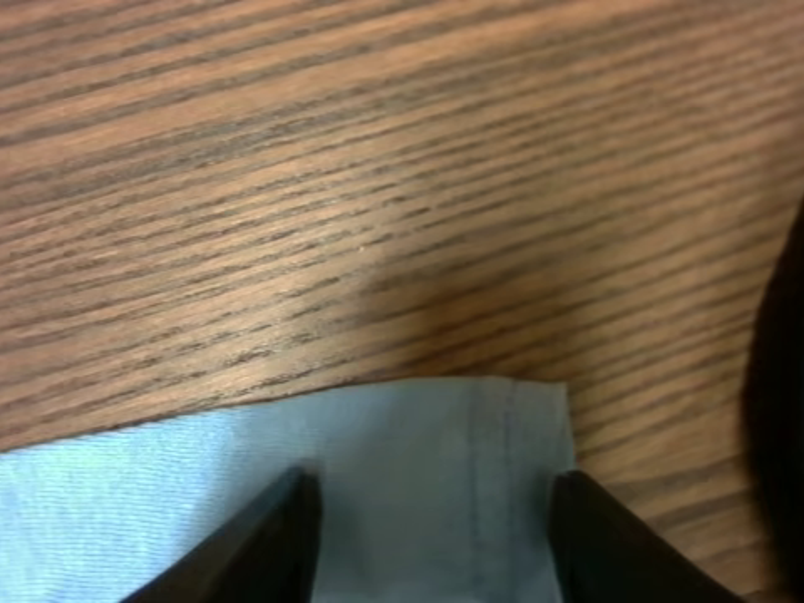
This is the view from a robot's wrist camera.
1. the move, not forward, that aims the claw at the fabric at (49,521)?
The move is 6.8 centimetres left and 0.4 centimetres down.
